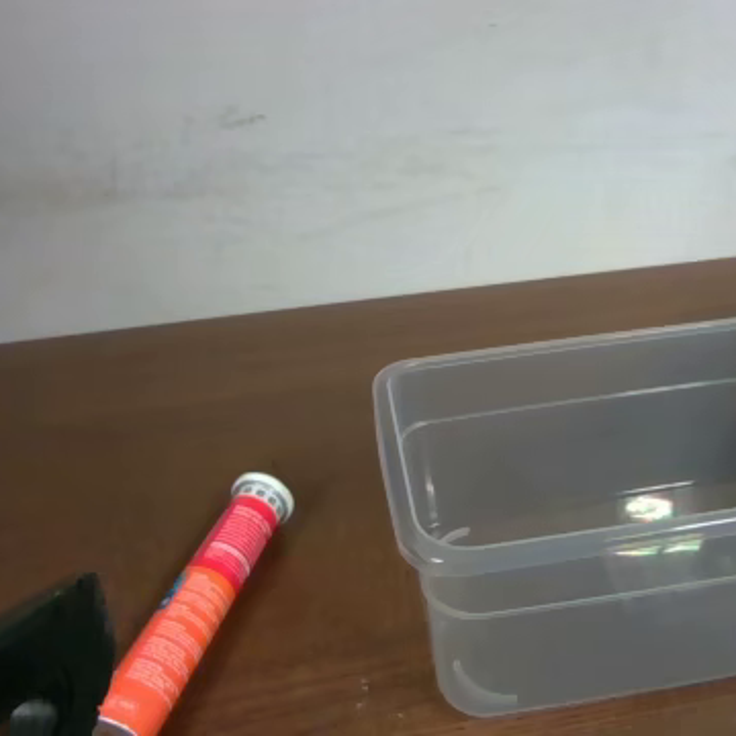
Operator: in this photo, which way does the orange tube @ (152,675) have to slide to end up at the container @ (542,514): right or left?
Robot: Right.
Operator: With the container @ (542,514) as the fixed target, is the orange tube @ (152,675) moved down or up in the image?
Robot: Up.
